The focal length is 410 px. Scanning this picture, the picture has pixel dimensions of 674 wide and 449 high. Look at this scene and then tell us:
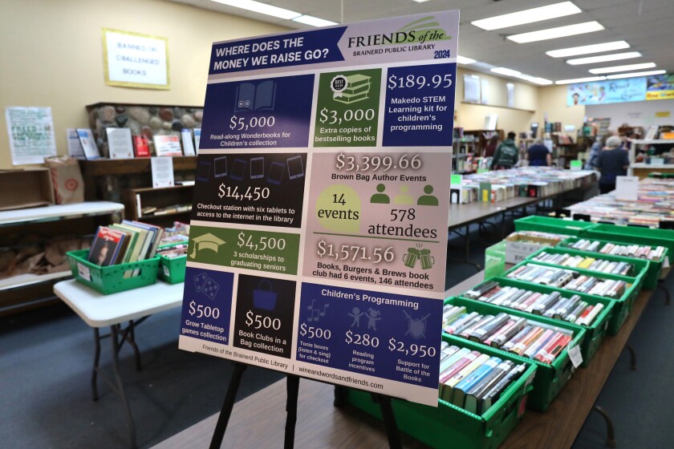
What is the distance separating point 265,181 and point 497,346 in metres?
1.00

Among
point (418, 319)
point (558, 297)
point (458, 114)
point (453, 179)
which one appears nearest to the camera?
point (418, 319)

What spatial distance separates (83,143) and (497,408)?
4.67m

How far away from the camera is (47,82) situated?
4.20m

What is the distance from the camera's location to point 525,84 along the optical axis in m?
13.1

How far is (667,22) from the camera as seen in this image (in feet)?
20.5

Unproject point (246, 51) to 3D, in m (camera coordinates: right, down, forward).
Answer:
(-0.26, -0.50, 1.19)

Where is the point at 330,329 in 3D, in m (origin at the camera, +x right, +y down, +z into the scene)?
(-0.02, 0.26, 1.02)

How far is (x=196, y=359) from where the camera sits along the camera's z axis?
9.86ft

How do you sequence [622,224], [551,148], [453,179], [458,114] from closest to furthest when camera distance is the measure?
1. [622,224]
2. [453,179]
3. [458,114]
4. [551,148]

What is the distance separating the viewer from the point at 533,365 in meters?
1.27

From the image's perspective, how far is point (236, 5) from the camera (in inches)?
202

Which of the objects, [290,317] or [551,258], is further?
[551,258]

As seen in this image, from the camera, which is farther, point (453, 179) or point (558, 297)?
point (453, 179)

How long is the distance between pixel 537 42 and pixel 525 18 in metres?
1.68

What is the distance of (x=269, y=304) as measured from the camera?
42.5 inches

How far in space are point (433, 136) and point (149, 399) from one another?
2454 millimetres

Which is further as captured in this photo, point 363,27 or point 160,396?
point 160,396

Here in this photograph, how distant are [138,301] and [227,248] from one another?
1.31 meters

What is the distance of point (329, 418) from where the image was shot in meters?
1.31

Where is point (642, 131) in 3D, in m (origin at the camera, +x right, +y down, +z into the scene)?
(8.74, -2.65, 11.69)

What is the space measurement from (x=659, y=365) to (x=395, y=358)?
2959 millimetres

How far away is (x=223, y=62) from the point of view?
122 cm
